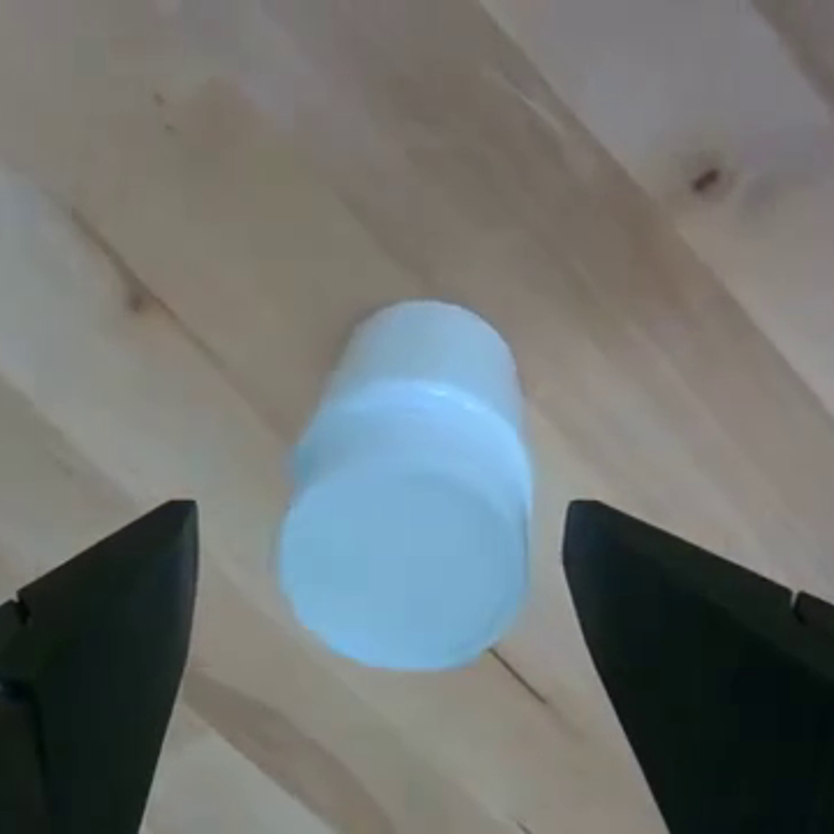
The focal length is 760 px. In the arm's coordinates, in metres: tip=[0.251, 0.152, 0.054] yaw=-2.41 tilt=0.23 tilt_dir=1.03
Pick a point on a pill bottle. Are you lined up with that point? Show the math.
Pill bottle: at (406, 492)
Going straight down, the gripper lands at: (399, 540)
Error right in the image ≈ 0.002 m
Error up in the image ≈ 0.013 m
Image right, in the arm's axes = (cos(yaw), sin(yaw)) = (cos(-2.41), sin(-2.41)) = (-0.744, -0.668)
Image up, in the arm's axes = (-sin(yaw), cos(yaw)) = (0.668, -0.744)
Move = error right × image right + error up × image up = 0.002 × (-0.744, -0.668) + 0.013 × (0.668, -0.744) = (0.007, -0.011) m
New position = tip + move = (0.251, 0.152) + (0.007, -0.011) = (0.258, 0.141) m
Distance to move = √(0.007² + (-0.011)²) = 0.013 m
Lined up (within 0.02 m)? 0.013 < 0.02, so yes
